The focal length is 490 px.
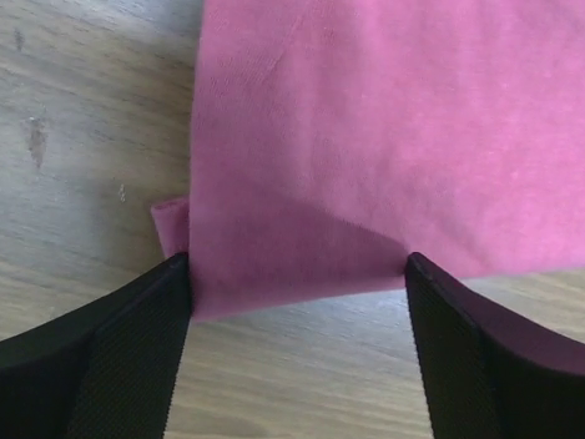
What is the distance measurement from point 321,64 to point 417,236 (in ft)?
0.209

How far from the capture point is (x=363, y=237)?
0.156 meters

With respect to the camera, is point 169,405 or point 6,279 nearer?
point 169,405

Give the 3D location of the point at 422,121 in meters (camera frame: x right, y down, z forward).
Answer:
(0.040, -0.030, 0.149)

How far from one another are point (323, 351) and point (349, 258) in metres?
0.042

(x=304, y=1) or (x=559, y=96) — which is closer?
(x=304, y=1)

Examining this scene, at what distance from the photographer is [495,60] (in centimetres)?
14.7

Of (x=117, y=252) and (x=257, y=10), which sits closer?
(x=257, y=10)

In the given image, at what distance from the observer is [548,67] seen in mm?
151

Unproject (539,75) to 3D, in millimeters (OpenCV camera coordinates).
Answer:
(80, -46, 151)

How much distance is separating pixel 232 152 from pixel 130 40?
0.133 feet

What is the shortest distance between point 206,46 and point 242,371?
0.109 m

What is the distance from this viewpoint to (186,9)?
0.434 ft

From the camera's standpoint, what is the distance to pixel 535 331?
86mm

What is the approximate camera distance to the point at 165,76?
137mm

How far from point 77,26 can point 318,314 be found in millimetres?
116

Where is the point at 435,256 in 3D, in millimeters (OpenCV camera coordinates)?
(49, 12, 164)

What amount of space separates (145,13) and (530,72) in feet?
0.386

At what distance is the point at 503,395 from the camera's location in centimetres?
7.1

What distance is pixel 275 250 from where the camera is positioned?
0.491ft

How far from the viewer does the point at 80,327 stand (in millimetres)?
91
